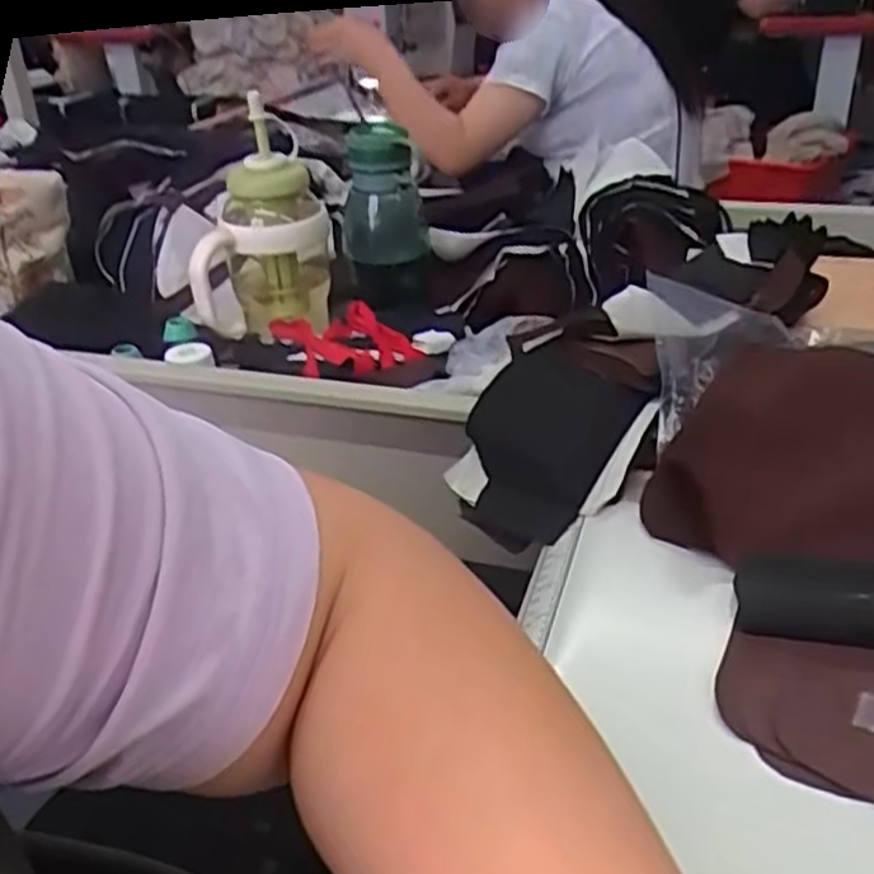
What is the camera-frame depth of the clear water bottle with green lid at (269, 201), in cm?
83.2
